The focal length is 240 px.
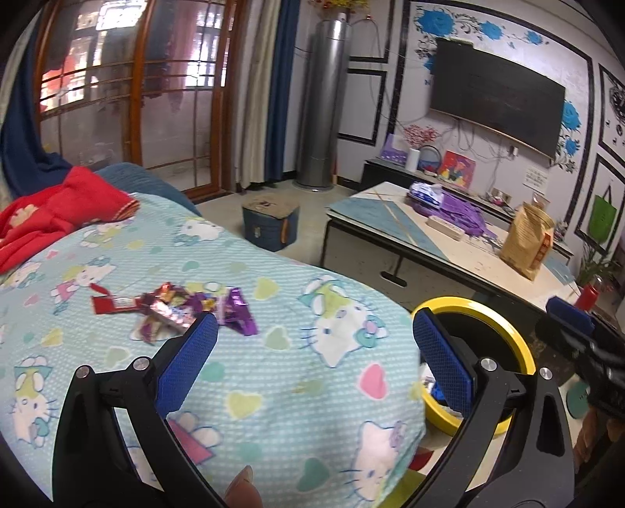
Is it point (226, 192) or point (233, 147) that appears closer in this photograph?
point (233, 147)

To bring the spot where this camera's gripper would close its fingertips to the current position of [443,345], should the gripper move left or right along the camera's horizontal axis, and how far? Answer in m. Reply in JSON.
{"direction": "right", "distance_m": 0.052}

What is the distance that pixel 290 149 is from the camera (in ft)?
7.727

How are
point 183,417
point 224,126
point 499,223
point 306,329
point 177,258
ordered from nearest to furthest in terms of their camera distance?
point 183,417
point 306,329
point 177,258
point 499,223
point 224,126

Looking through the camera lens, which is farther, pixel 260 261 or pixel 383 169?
pixel 383 169

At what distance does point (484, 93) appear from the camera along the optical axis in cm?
128.1

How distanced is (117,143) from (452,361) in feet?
6.292

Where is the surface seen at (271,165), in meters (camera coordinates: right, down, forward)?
(-0.373, -0.763, 2.074)

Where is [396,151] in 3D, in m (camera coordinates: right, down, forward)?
(0.768, -0.892, 1.988)

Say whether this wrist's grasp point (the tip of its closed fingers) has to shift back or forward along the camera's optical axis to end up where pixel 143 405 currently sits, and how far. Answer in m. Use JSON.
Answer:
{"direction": "back", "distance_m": 0.085}

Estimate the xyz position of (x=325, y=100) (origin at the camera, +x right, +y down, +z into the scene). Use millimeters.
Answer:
(121, -1372, 1922)

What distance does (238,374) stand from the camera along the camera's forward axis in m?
0.181

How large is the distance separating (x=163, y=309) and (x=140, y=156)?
171.2 cm

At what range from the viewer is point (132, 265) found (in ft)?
0.889

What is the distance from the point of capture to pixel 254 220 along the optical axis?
4.199 feet

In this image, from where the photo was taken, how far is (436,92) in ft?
5.098

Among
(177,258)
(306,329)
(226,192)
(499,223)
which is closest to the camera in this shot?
(306,329)

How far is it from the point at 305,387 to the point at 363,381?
50 mm

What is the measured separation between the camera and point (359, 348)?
0.210 metres

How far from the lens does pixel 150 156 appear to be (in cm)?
142.0

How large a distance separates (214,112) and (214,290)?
1.987 meters

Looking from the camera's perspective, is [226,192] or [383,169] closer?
[383,169]

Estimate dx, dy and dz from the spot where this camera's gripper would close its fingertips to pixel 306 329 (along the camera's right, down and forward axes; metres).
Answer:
(-0.006, 0.047, 0.106)

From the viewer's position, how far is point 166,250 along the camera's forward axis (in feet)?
1.027

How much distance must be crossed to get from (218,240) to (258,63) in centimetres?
184.2

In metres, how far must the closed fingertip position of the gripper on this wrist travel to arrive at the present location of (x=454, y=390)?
0.085

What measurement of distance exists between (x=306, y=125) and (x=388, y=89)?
2.923ft
